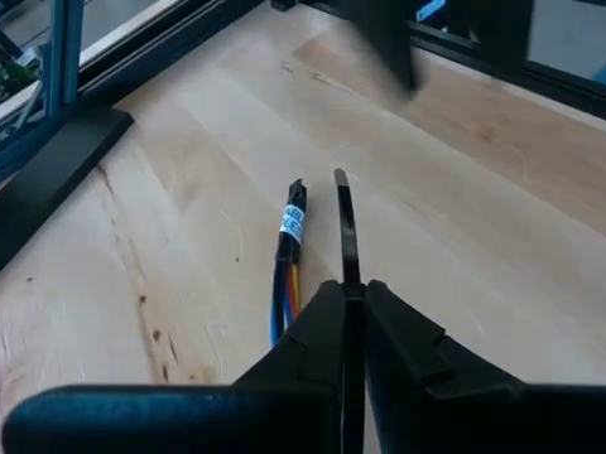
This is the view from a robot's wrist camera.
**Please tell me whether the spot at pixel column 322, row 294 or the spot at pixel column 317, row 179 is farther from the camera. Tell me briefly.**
That's the spot at pixel column 317, row 179.

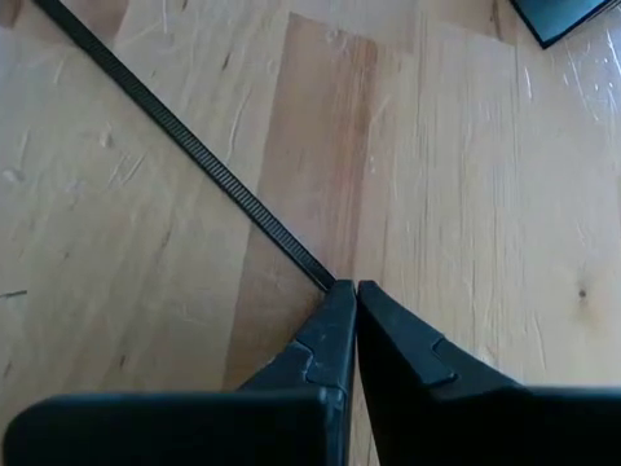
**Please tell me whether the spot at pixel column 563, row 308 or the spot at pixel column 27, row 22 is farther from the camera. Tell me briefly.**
That's the spot at pixel column 563, row 308.

